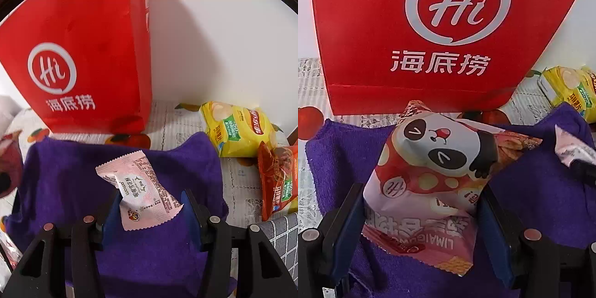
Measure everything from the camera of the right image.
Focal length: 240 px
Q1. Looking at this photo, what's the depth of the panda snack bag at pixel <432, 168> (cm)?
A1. Estimated at 9.9 cm.

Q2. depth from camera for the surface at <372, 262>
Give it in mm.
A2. Somewhere near 184 mm.

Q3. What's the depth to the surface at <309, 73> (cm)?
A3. 27.5 cm from the camera.

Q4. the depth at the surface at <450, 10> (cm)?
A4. I'd estimate 16.0 cm.

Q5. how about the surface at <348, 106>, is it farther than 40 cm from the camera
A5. No

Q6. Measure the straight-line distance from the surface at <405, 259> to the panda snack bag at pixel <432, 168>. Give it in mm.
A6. 137 mm or so.

